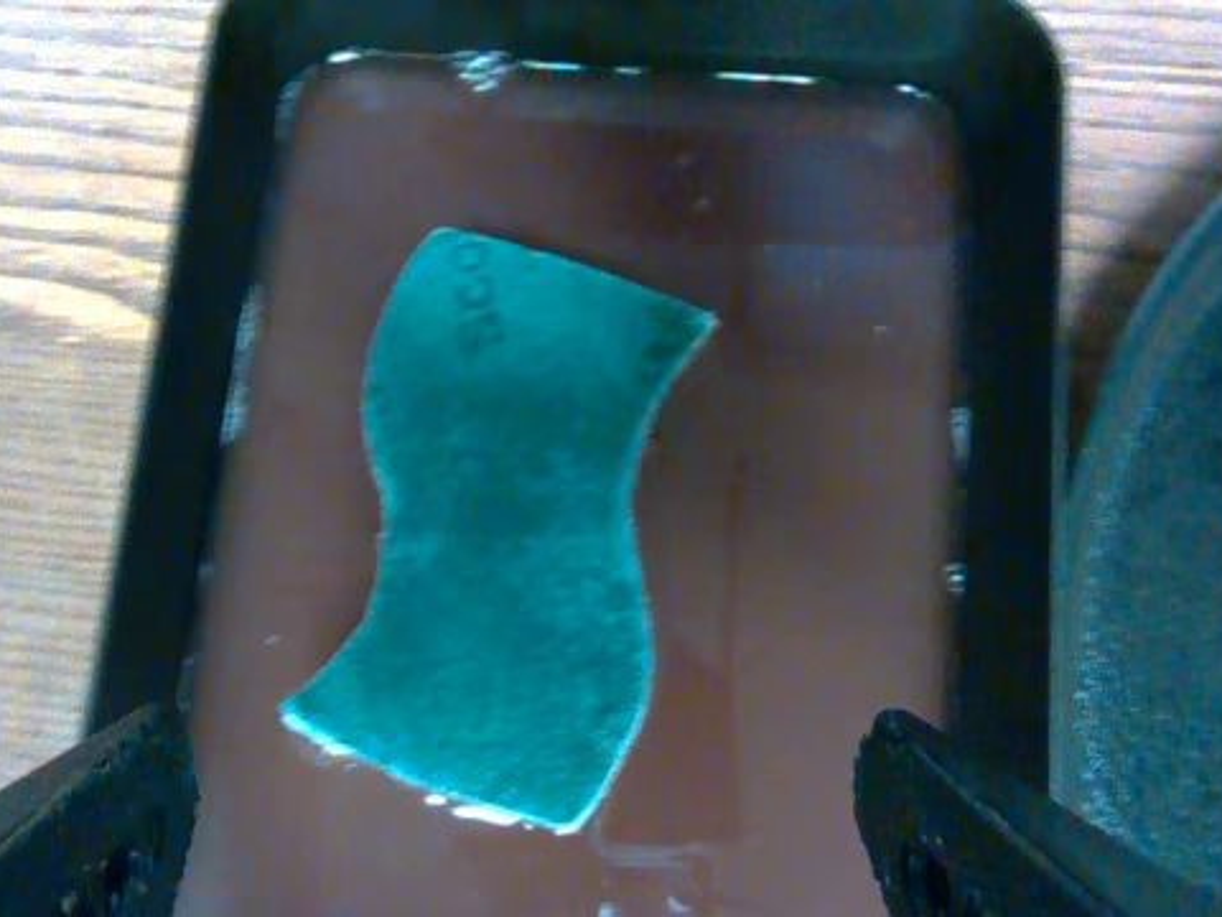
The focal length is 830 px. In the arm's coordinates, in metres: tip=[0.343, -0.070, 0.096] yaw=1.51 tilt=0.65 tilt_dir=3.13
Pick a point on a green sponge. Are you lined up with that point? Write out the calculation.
Green sponge: pixel (477, 691)
Where the gripper would land if lowered vertically: (535, 695)
Error right in the picture ≈ -0.012 m
Error up in the picture ≈ 0.000 m
Picture right, in the arm's axes = (cos(yaw), sin(yaw)) = (cos(1.51), sin(1.51)) = (0.061, 0.998)
Picture up, in the arm's axes = (-sin(yaw), cos(yaw)) = (-0.998, 0.061)
Move = error right × picture right + error up × picture up = -0.012 × (0.061, 0.998) + 0.000 × (-0.998, 0.061) = (-0.001, -0.012) m
Target = tip + move = (0.343, -0.070) + (-0.001, -0.012) = (0.342, -0.082) m
Distance to move = √((-0.001)² + (-0.012)²) = 0.012 m
Lined up (within 0.02 m)? 0.012 < 0.02, so yes
